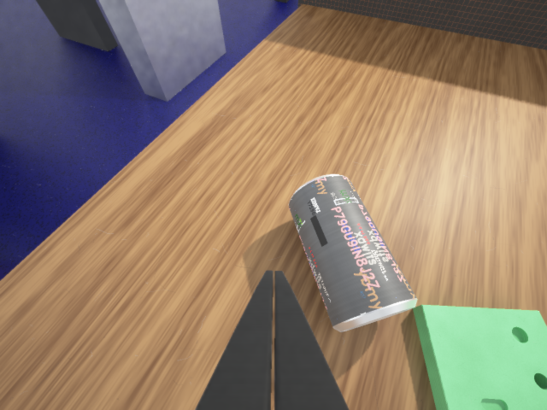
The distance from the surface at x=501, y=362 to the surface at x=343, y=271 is 13.9 cm.
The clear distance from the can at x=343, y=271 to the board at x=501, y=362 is 1.8 cm.
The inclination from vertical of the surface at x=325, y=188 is 81°.
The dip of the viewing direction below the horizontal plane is 58°.
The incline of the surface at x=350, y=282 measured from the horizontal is 31°.
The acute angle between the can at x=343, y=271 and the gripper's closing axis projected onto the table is 74°.
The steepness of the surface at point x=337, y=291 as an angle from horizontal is 53°.
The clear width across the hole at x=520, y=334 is 1.1 cm.
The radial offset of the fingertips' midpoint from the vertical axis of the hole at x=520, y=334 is 19.4 cm.
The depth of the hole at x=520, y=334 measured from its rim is 0.5 cm.
